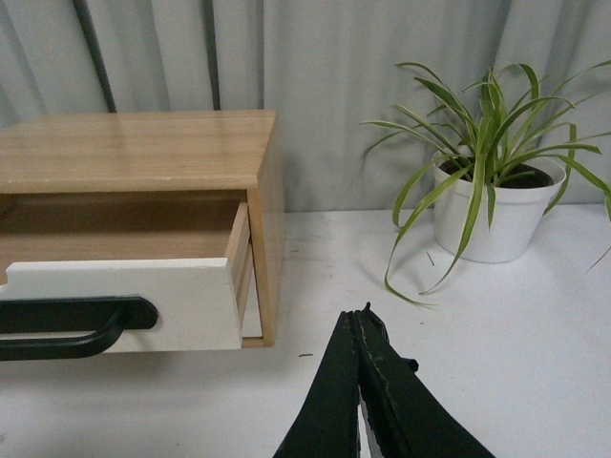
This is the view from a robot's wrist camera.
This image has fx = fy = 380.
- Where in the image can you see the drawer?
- [144, 287]
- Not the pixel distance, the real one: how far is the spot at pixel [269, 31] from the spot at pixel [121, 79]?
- Roughly 0.228 m
